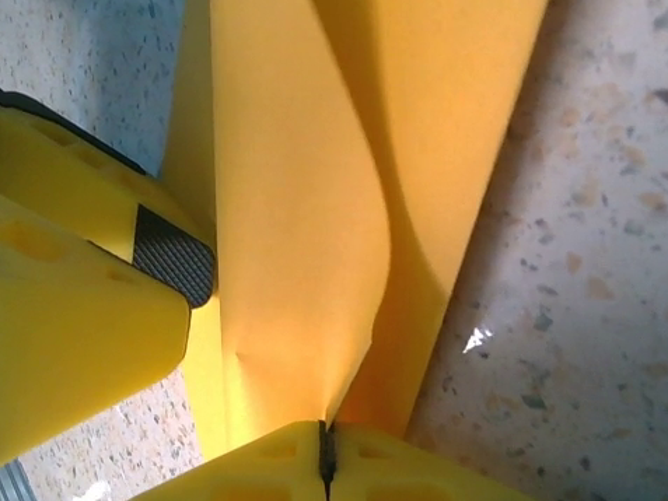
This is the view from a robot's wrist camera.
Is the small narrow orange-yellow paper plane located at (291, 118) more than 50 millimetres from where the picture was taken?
Yep.

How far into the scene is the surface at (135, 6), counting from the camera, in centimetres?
It's about 14.7 centimetres away.

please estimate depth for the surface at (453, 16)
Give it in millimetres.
Around 71 millimetres.

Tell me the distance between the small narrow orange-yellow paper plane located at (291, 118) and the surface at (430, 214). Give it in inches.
~1.1 inches

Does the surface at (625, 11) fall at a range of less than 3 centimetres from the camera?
Nope.

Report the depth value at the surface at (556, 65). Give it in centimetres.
7.0 centimetres.

